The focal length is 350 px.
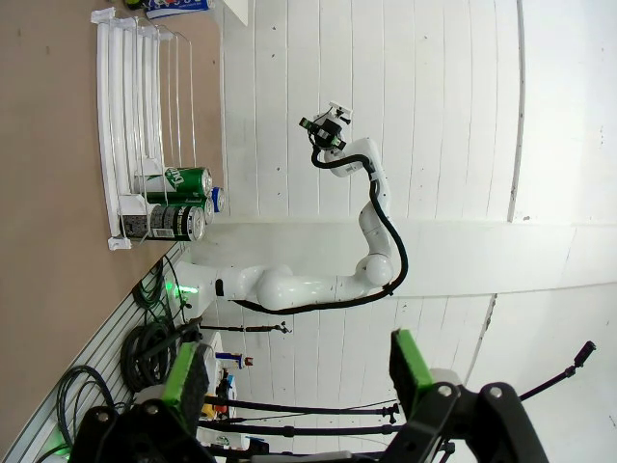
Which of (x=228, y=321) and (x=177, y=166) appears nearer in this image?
(x=177, y=166)

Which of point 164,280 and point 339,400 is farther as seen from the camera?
point 339,400

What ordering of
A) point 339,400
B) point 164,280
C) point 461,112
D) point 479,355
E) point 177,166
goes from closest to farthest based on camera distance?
point 177,166 < point 164,280 < point 461,112 < point 479,355 < point 339,400

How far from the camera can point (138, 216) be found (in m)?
0.520

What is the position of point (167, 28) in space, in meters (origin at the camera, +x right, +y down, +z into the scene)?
(-0.295, -0.440, 0.609)

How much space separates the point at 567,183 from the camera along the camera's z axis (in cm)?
209.3

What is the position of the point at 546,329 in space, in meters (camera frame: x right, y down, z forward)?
(2.148, 0.839, 2.532)

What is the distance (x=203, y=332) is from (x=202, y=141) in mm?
804

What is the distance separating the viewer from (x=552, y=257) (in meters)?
2.278

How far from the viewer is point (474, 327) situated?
2536 millimetres

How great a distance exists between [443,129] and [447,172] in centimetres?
28.1

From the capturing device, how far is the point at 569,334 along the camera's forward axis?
100.67 inches

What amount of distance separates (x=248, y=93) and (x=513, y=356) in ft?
9.962

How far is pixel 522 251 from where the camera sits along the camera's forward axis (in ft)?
7.472

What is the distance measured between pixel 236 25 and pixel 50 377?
2057mm

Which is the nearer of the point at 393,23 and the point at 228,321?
the point at 393,23

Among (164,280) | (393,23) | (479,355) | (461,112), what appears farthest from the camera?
(479,355)

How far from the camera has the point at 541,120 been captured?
197.6cm

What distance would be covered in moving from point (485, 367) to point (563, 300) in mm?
922

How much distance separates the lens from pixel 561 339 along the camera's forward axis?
2.576m

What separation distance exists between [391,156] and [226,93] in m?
1.099

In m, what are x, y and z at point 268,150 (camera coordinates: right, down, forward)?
(-0.233, -0.521, 2.102)

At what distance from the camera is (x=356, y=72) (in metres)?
1.939
